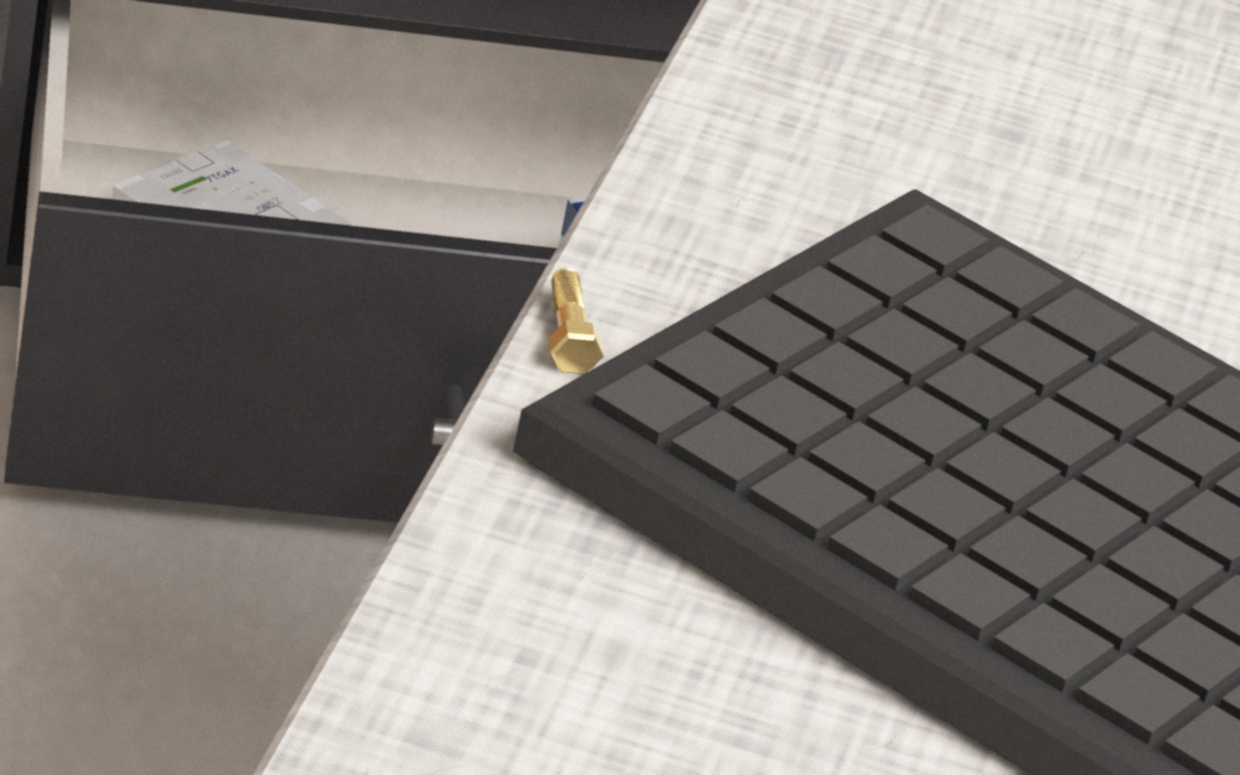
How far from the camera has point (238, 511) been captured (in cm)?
204.7

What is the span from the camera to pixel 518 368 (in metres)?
0.93

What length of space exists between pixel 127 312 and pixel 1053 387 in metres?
1.07

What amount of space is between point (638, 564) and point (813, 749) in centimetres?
5.8

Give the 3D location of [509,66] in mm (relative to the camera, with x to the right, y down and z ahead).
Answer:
(-52, -152, 2233)

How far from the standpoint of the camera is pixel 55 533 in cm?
201.2

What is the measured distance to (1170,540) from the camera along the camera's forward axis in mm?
895

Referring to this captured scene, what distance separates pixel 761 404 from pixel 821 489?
0.091ft

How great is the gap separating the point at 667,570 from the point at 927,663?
57 millimetres

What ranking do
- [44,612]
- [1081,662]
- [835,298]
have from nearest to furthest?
[1081,662], [835,298], [44,612]

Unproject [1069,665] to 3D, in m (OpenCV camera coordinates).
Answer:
(0.081, 0.050, 0.856)

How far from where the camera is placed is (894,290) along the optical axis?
3.117 ft

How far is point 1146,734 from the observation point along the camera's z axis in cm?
84.5

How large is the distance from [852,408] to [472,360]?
108.4 cm

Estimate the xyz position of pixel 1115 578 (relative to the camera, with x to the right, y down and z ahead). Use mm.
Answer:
(92, 36, 881)

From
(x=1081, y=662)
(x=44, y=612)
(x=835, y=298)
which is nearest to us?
(x=1081, y=662)

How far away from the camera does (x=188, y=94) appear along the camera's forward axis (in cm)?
223.0

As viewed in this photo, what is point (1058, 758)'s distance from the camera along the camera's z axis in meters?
0.85

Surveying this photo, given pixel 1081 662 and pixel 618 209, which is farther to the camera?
pixel 618 209

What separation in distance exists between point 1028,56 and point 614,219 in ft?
0.44

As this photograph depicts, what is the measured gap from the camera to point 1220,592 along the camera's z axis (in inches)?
34.78

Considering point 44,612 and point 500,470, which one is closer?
point 500,470

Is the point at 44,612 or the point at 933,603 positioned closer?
the point at 933,603
